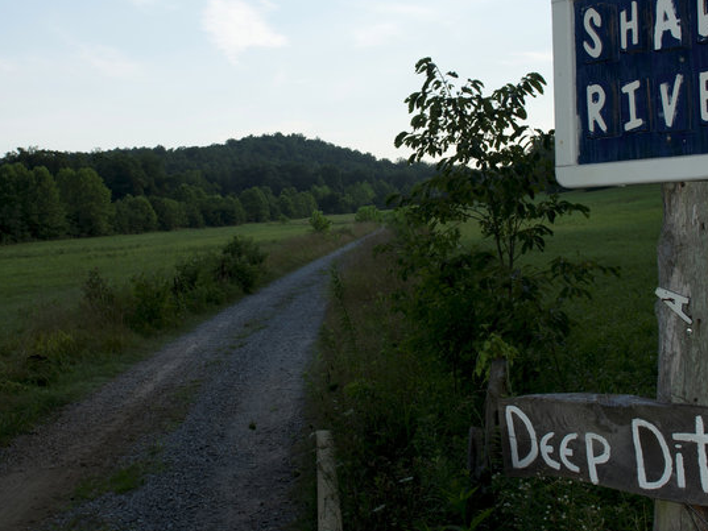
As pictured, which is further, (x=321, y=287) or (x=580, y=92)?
(x=321, y=287)

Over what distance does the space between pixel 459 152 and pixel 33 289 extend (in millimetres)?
29085

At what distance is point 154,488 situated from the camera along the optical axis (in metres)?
6.50

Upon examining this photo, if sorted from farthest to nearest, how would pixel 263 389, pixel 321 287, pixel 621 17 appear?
pixel 321 287 → pixel 263 389 → pixel 621 17

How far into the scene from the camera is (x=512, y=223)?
602cm

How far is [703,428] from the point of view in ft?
7.26

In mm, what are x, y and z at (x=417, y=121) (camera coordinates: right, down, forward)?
(492, -1118, 5813)

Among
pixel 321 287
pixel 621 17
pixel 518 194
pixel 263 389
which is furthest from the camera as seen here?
pixel 321 287

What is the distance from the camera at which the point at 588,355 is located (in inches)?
313

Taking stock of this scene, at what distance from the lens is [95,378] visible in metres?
10.8

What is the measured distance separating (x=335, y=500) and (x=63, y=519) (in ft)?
7.30

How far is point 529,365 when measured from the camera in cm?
599

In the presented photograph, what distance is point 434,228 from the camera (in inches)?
247

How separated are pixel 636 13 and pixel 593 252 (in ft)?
84.9

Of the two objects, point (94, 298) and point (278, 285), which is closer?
point (94, 298)

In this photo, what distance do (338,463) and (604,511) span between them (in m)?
2.53

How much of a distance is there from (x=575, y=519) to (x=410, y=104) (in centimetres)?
349

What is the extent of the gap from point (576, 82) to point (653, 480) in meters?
1.25

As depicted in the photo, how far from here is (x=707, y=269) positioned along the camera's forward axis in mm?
2312

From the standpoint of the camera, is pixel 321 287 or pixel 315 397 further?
pixel 321 287

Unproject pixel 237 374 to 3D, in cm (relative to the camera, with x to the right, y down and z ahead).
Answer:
(-170, 160, 1097)

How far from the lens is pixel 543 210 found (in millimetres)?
5769

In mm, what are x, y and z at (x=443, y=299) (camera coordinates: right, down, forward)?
(721, 275, 6038)
